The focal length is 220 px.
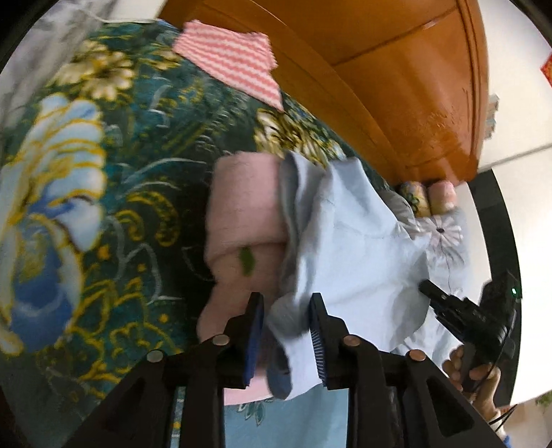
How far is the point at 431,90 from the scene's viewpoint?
0.443m

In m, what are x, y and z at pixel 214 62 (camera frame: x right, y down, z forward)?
(-0.104, -0.269, 0.282)

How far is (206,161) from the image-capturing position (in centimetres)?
24.1

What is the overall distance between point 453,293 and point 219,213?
1048 mm

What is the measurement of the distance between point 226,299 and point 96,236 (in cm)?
11.7

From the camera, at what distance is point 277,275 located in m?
0.150

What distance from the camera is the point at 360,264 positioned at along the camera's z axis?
18.9 centimetres

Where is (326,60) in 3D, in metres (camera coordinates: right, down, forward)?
(0.105, -0.358, 0.370)

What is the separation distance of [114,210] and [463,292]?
3.931ft

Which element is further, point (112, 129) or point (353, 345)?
point (112, 129)

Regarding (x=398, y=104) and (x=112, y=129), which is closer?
(x=112, y=129)

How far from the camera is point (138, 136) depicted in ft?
0.571

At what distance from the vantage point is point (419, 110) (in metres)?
0.536

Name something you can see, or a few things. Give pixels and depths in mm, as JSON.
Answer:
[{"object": "folded pink garment", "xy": [243, 218], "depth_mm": 156}, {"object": "orange wooden headboard", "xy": [379, 60], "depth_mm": 365}, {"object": "light blue garment", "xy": [357, 246], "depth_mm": 190}, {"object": "dark green floral blanket", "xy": [111, 188], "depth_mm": 146}, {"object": "red-and-white striped cloth", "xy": [232, 60], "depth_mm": 300}]

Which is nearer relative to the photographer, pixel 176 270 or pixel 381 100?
pixel 176 270

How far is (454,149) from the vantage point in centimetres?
77.7

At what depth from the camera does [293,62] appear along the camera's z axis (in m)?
0.382

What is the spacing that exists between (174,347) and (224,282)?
0.079m
